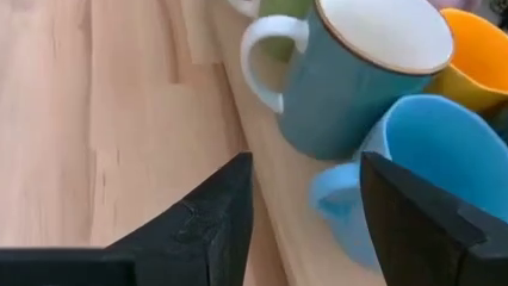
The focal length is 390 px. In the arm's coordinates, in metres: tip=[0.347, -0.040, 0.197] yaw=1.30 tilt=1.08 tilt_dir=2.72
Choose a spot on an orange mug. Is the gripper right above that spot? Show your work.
Orange mug: at (466, 80)
Spot straight below the gripper: below the picture
Offset right in the picture ≈ 0.141 m
Offset up in the picture ≈ 0.123 m
Picture right, in the arm's axes = (cos(yaw), sin(yaw)) = (cos(1.30), sin(1.30)) = (0.267, 0.964)
Picture up, in the arm's axes = (-sin(yaw), cos(yaw)) = (-0.964, 0.267)
Move = offset right × picture right + offset up × picture up = 0.141 × (0.267, 0.964) + 0.123 × (-0.964, 0.267) = (-0.081, 0.169) m
Goal = tip + move = (0.347, -0.040) + (-0.081, 0.169) = (0.266, 0.129) m
Distance to move = √((-0.081)² + 0.169²) = 0.187 m
Lined up (within 0.02 m)? 0.187 ≥ 0.02, so no
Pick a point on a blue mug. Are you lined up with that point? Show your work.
Blue mug: at (429, 135)
Spot straight below the gripper: below the picture
Offset right in the picture ≈ 0.117 m
Offset up in the picture ≈ 0.088 m
Picture right, in the arm's axes = (cos(yaw), sin(yaw)) = (cos(1.30), sin(1.30)) = (0.267, 0.964)
Picture up, in the arm's axes = (-sin(yaw), cos(yaw)) = (-0.964, 0.267)
Move = offset right × picture right + offset up × picture up = 0.117 × (0.267, 0.964) + 0.088 × (-0.964, 0.267) = (-0.054, 0.136) m
Goal = tip + move = (0.347, -0.040) + (-0.054, 0.136) = (0.293, 0.096) m
Distance to move = √((-0.054)² + 0.136²) = 0.146 m
Lined up (within 0.02 m)? 0.146 ≥ 0.02, so no
